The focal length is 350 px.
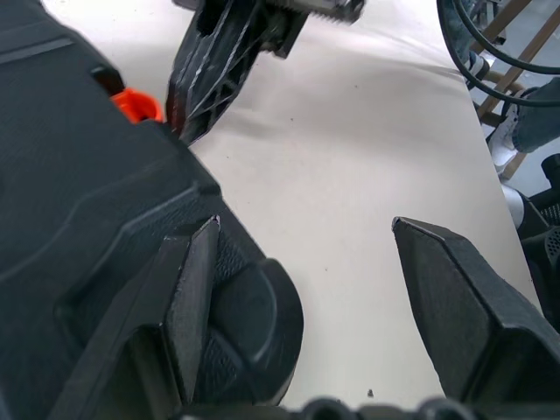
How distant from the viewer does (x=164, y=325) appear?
6.1 cm

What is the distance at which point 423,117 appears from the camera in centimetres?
24.1

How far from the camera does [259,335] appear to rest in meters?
0.087

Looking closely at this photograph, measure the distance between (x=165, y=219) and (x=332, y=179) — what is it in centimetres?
11.3

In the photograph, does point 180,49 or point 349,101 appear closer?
point 180,49

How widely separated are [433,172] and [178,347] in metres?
0.191

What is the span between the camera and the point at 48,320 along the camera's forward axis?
0.079 meters

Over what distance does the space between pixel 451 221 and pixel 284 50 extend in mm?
129

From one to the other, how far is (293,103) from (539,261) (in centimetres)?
23.3

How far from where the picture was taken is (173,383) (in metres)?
0.067

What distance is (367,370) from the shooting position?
5.52 inches

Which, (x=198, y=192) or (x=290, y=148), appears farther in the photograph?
(x=290, y=148)

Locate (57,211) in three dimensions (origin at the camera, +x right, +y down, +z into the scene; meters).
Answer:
(-0.062, 0.000, 0.095)

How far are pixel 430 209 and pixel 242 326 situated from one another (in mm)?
146

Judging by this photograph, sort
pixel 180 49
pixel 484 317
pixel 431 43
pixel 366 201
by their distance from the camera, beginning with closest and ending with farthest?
1. pixel 484 317
2. pixel 180 49
3. pixel 366 201
4. pixel 431 43

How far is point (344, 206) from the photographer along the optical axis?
0.185m

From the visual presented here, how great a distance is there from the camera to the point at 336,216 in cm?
18.1

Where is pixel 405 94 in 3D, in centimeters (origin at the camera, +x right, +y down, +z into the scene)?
(9.2, -8.6, 25.2)

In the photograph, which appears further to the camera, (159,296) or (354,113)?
(354,113)

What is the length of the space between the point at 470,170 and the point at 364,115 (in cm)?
7.6

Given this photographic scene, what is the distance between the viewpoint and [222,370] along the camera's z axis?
8.3 centimetres

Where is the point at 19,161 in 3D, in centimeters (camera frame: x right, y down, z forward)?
(-7.7, -1.5, 10.1)

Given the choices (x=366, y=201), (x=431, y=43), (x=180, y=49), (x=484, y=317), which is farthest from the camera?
(x=431, y=43)
